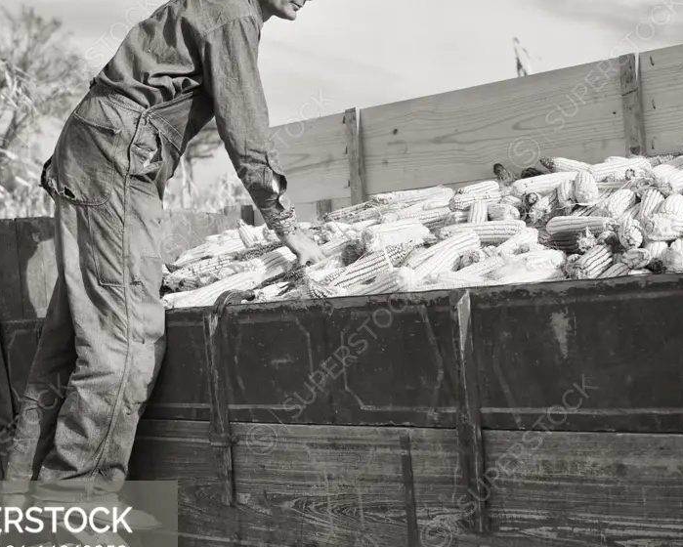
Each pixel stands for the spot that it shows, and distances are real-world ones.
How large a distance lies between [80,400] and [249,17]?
4.66ft

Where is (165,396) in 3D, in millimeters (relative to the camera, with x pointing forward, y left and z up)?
(2922, 577, -402)

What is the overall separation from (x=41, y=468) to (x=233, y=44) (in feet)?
5.16

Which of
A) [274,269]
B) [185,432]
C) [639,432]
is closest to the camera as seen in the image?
[639,432]

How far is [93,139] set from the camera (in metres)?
3.08

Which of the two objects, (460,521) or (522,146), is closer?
(460,521)

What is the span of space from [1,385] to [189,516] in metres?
1.11

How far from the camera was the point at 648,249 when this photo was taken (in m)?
2.84

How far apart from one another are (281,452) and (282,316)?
39 cm

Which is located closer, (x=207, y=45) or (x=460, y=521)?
(x=460, y=521)

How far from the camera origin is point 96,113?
3.09 metres

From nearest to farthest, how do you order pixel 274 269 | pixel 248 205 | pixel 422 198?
pixel 274 269, pixel 422 198, pixel 248 205

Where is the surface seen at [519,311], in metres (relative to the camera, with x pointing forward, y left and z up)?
(2.03, -0.40, -0.09)

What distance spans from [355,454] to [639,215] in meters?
1.37

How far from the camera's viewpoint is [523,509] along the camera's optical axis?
2049 millimetres

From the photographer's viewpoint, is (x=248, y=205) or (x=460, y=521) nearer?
(x=460, y=521)

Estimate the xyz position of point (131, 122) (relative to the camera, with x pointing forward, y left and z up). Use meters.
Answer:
(3.08, 0.73, 0.52)

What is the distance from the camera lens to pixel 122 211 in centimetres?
303

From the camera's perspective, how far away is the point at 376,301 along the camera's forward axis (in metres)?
2.29

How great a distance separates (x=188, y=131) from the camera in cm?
329

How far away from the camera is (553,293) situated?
6.48 ft

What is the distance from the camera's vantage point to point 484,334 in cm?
209

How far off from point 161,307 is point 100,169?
0.53m
